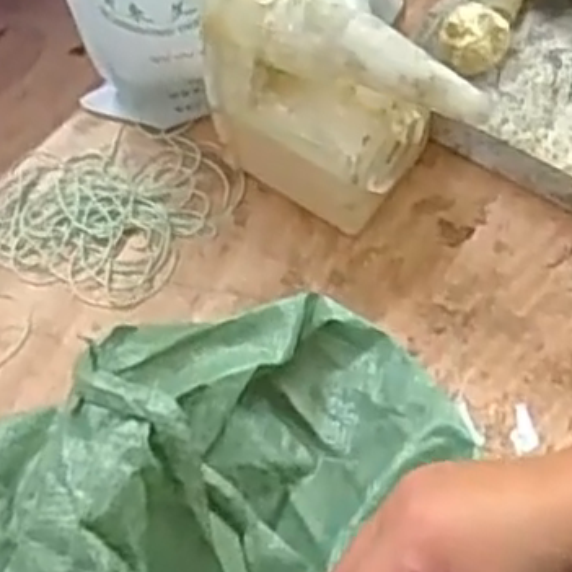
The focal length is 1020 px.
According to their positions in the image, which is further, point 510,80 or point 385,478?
point 510,80

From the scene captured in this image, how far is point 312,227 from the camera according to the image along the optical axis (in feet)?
2.483

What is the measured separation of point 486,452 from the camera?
67.9 centimetres

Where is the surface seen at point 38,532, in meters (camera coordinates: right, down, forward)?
(-0.112, 0.110, 0.513)

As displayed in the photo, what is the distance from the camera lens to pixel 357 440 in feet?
2.231

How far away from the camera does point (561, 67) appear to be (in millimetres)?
729

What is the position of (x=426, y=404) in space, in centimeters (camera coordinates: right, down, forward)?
(8.9, 7.3, 65.3)

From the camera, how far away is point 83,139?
32.32 inches

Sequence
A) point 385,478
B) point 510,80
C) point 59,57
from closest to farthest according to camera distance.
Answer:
point 385,478, point 510,80, point 59,57

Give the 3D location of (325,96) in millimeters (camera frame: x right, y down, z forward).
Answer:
(25, -121, 647)

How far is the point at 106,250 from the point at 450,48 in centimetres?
29.1

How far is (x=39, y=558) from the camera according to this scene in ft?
1.690

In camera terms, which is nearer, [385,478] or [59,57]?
[385,478]

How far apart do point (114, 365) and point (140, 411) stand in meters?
0.102

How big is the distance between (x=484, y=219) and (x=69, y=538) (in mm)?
377

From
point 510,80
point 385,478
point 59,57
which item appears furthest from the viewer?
point 59,57

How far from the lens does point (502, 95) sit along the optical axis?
2.368 feet

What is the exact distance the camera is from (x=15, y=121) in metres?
0.849

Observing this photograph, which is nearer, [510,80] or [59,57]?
[510,80]

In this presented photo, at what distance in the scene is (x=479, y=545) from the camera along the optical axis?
16.44 inches

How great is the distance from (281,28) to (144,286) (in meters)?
0.236

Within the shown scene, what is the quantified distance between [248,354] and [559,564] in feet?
0.910
